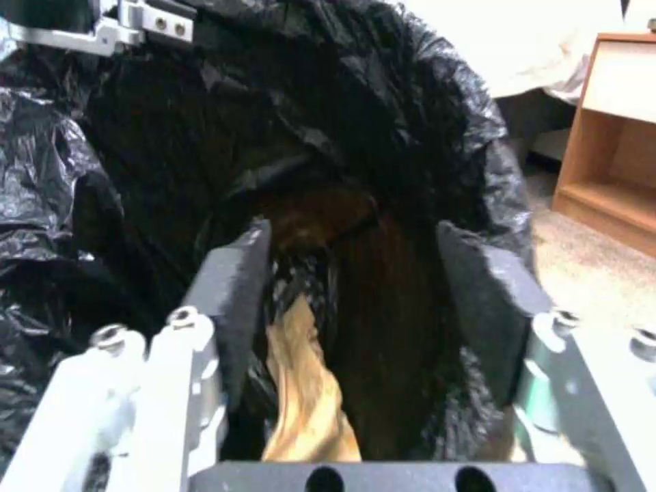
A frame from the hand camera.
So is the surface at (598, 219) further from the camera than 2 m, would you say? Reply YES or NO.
NO

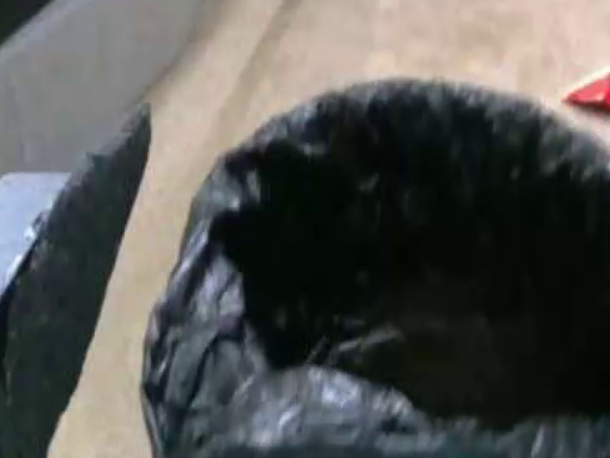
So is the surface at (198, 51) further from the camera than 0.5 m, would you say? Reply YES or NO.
YES

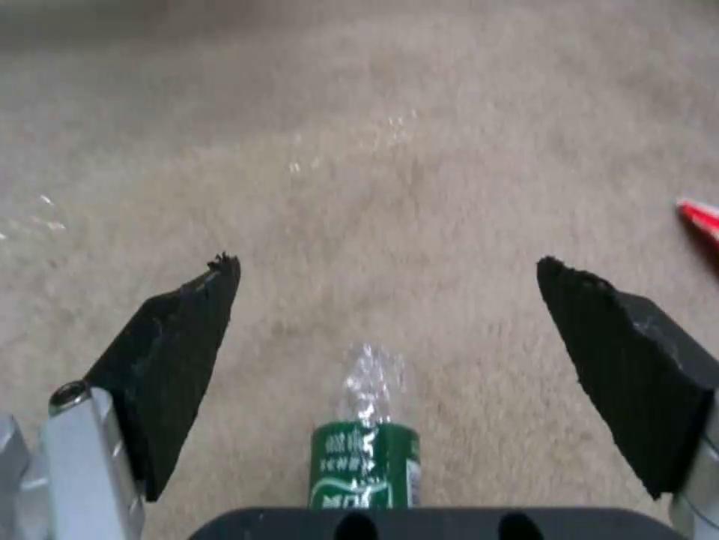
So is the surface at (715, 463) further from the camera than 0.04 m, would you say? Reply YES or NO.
YES

